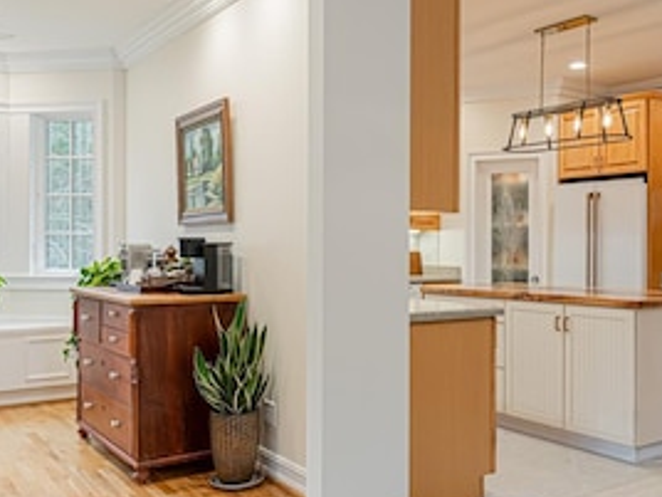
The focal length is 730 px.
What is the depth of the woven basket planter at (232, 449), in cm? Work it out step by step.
Edge pixels: (234, 413), (234, 486)
Real size ≈ 36.4 cm
Size in the image = 486 - 413 = 73 px
Distance from the camera = focal length × real size / size in the image = 730 × 36.4 / 73 = 364.0 cm
